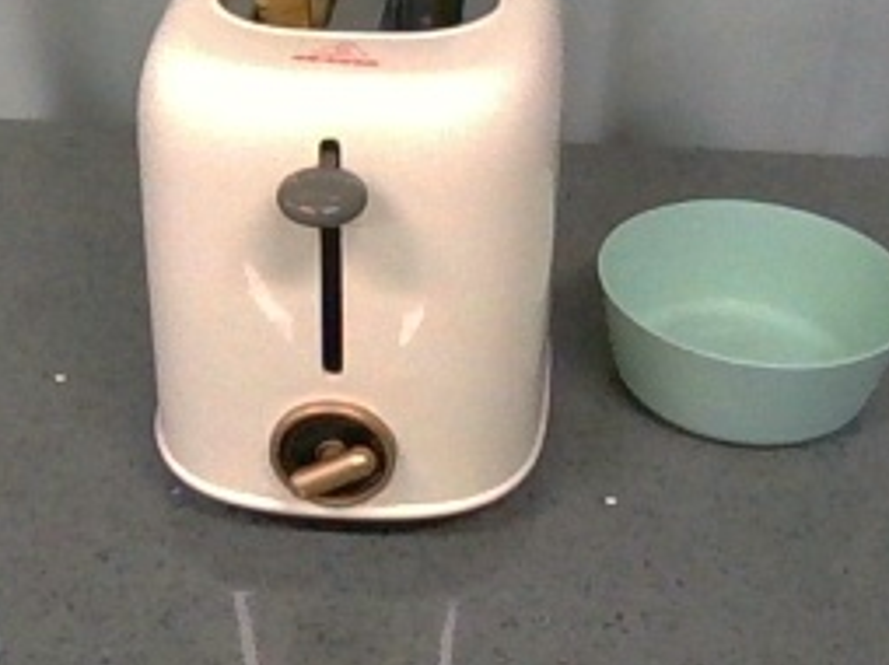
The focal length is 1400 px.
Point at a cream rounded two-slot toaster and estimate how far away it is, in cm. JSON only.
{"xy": [351, 173], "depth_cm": 37.8}
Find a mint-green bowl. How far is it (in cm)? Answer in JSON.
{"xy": [754, 313], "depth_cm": 57.3}
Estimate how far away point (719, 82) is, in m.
0.716
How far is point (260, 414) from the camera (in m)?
0.425
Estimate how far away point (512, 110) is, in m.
0.389
